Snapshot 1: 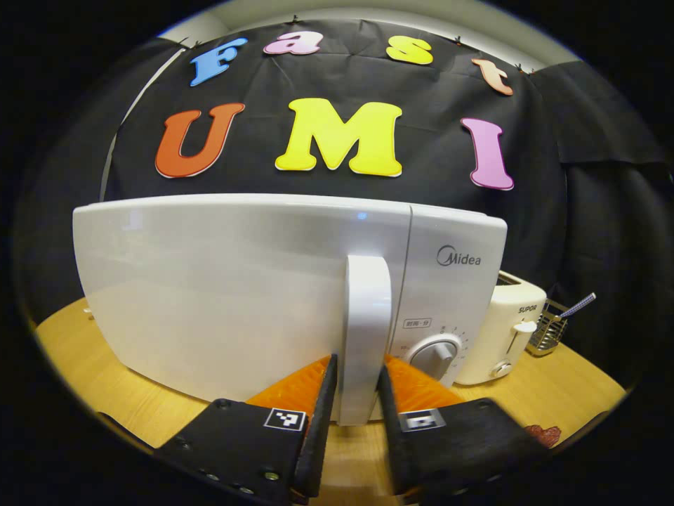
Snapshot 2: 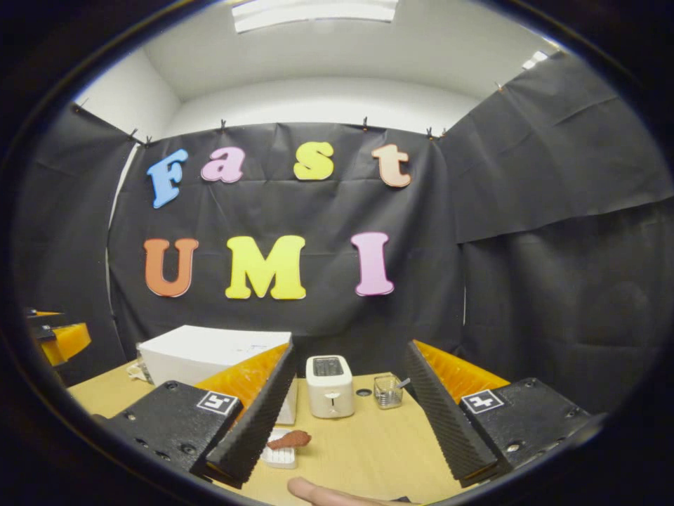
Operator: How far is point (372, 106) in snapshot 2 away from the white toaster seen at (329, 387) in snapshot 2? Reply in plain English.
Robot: From point (372, 106) in snapshot 2 to the white toaster seen at (329, 387) in snapshot 2 it is 173.2 cm.
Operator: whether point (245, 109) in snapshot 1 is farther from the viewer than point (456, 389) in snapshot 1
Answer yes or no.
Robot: yes
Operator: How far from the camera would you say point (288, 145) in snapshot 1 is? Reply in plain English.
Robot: Seen from the camera, point (288, 145) in snapshot 1 lies at a depth of 52.0 cm.
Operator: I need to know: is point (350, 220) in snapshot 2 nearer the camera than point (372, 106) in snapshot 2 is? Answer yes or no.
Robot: yes
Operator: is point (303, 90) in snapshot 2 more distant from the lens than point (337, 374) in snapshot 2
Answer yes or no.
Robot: yes
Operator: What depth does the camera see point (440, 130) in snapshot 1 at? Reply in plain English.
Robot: Point (440, 130) in snapshot 1 appears at a camera distance of 50.9 cm.
